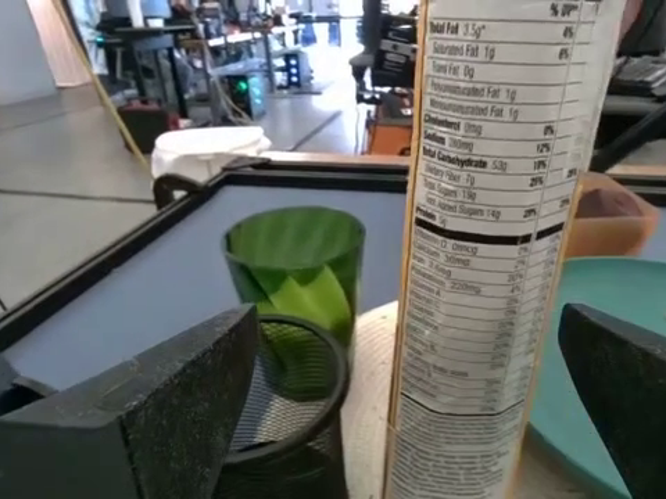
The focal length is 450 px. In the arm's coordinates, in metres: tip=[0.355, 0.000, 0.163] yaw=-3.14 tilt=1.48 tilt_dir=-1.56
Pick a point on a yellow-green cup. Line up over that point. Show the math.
Yellow-green cup: pixel (294, 272)
Spot straight below the gripper: below the picture
Error right in the picture ≈ -0.057 m
Error up in the picture ≈ 0.142 m
Picture right, in the arm's axes = (cos(yaw), sin(yaw)) = (cos(-3.14), sin(-3.14)) = (-1.000, -0.002)
Picture up, in the arm's axes = (-sin(yaw), cos(yaw)) = (0.002, -1.000)
Move = error right * picture right + error up * picture up = -0.057 * (-1.000, -0.002) + 0.142 * (0.002, -1.000) = (0.057, -0.142) m
New position = tip + move = (0.355, 0.000) + (0.057, -0.142) = (0.412, -0.142) m
Length of the move = sqrt(0.057^2 + (-0.142)^2) = 0.153 m
Already lined up (within 0.02 m)? 0.153 >= 0.02, so no
